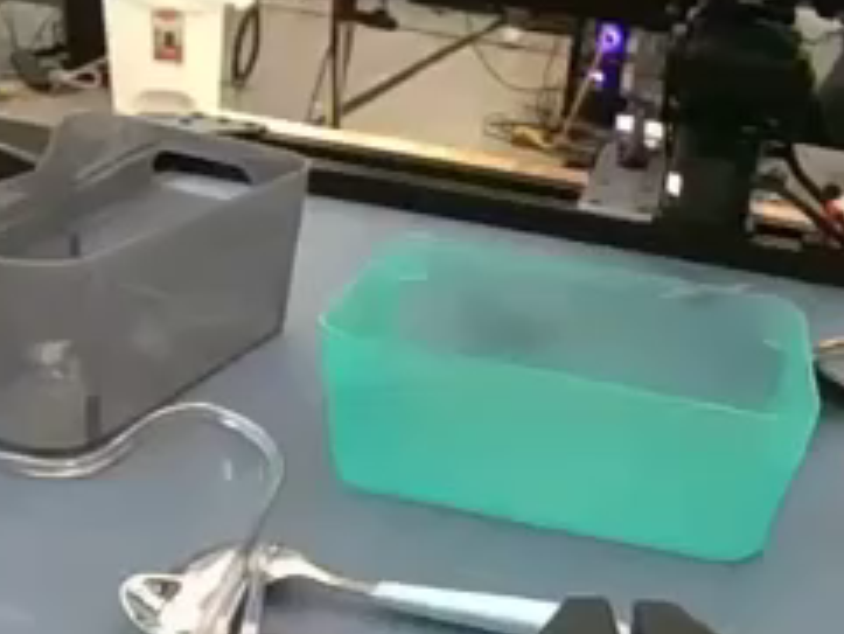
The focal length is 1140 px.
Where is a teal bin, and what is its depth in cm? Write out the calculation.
Location: (565, 411)
Edges: (322, 351), (811, 438)
Apparent size = √((811 − 322)² + (438 − 351)²) = 497 px
Actual size ≈ 17.6 cm
Distance = focal length × actual size ÷ apparent size = 1140 × 17.6 ÷ 497 = 40.4 cm
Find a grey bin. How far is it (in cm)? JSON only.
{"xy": [57, 281], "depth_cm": 40.0}
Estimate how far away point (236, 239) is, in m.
0.497
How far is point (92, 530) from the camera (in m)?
0.392
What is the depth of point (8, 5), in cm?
465.8
